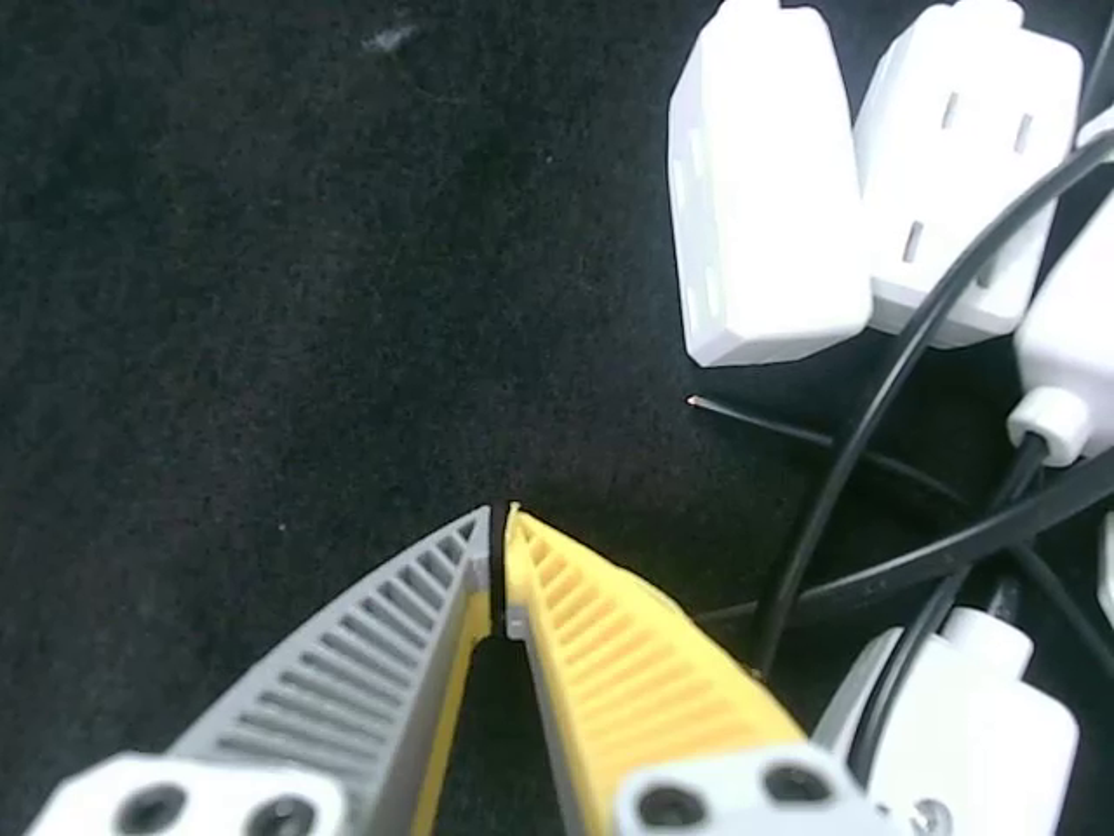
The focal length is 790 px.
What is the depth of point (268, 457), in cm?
12.6
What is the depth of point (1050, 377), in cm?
11.1
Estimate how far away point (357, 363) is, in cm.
12.8
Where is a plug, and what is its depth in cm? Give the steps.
Location: (763, 187)
Edges: (670, 189), (854, 170)
Span in pixels = √((854 − 670)² + (189 − 170)²) = 185 px
True span ≈ 2.6 cm
Depth = focal length × true span / span in pixels = 790 × 2.6 / 185 = 11.1 cm
